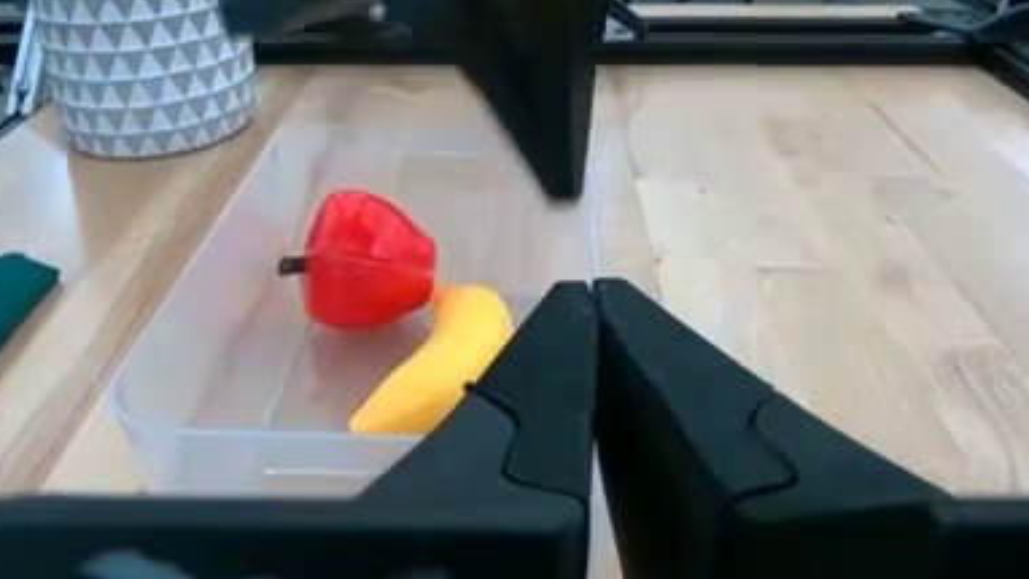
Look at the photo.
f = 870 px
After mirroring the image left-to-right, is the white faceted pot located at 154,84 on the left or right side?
Right.
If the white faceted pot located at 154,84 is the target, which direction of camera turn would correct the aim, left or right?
Left.
